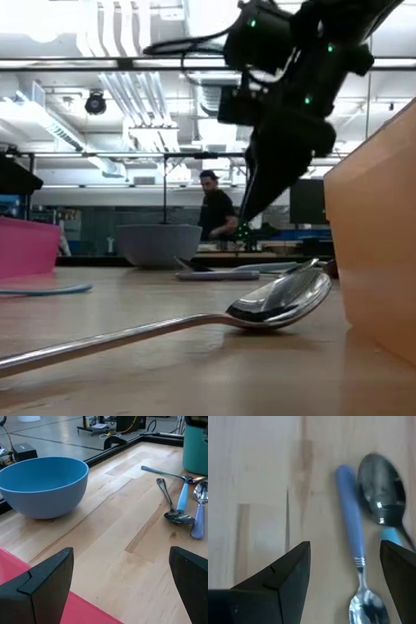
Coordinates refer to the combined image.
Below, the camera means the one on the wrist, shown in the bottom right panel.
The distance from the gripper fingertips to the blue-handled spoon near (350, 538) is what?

6.5 centimeters

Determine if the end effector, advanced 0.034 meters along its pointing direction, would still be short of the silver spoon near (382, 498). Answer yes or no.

Yes

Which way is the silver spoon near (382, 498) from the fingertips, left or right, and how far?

Right by 3.5 centimeters

